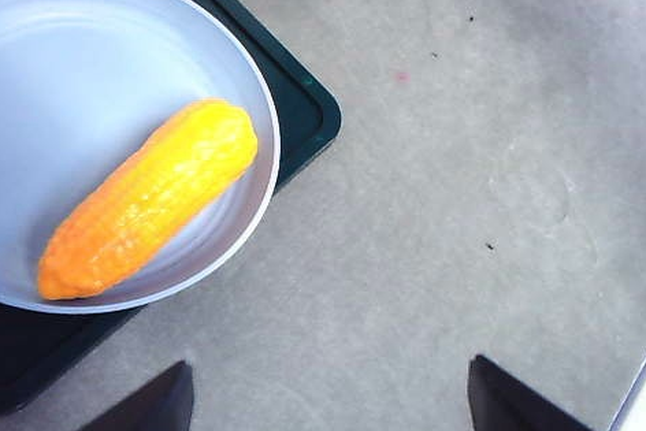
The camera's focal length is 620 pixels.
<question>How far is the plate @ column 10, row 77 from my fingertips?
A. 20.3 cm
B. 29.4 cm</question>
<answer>B</answer>
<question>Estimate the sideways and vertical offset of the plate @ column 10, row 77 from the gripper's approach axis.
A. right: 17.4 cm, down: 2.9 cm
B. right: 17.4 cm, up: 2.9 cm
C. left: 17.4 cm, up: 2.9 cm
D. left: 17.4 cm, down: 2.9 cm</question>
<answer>C</answer>
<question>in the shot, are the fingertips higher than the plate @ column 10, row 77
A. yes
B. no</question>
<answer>B</answer>
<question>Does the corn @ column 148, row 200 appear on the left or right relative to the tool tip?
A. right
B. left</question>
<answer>B</answer>
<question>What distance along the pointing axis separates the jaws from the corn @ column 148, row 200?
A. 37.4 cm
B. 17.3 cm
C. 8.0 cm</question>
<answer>B</answer>
